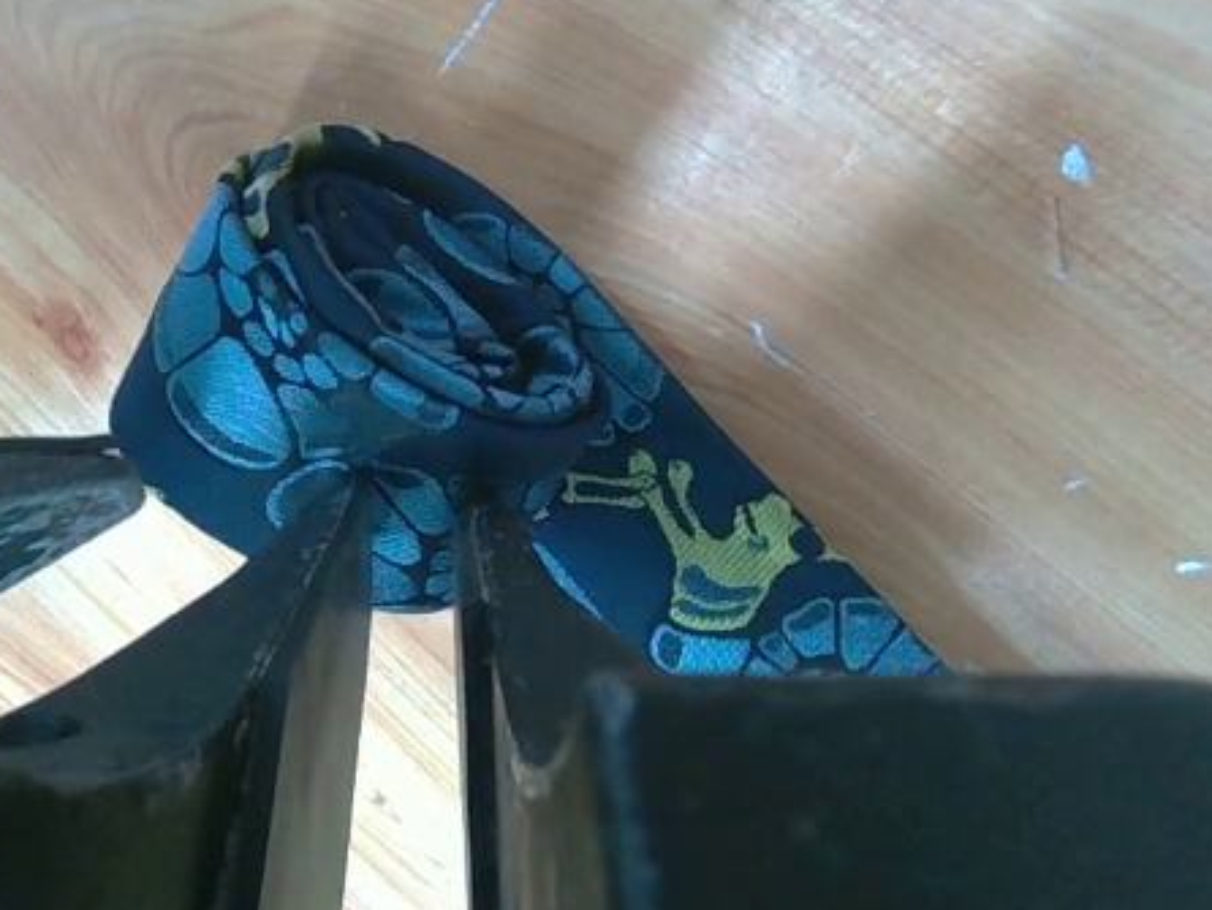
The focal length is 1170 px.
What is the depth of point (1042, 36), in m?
0.120
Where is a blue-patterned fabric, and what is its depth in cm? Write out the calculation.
Position in the image: (392, 343)
Opposite edges: (176, 273), (925, 647)
Apparent size = √((925 − 176)² + (647 − 273)²) = 837 px
True size ≈ 10.2 cm
Depth = focal length × true size ÷ apparent size = 1170 × 10.2 ÷ 837 = 14.3 cm
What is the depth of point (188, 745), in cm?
6.7
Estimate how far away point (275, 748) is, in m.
0.079
